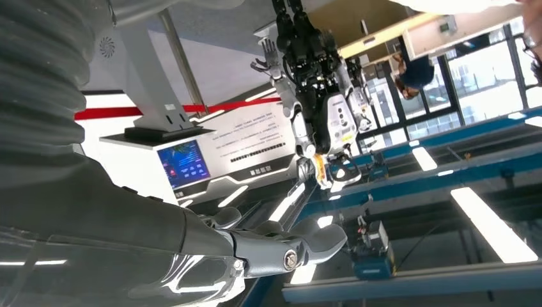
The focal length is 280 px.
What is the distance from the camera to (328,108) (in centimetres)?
187.5

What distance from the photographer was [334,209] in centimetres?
440.5
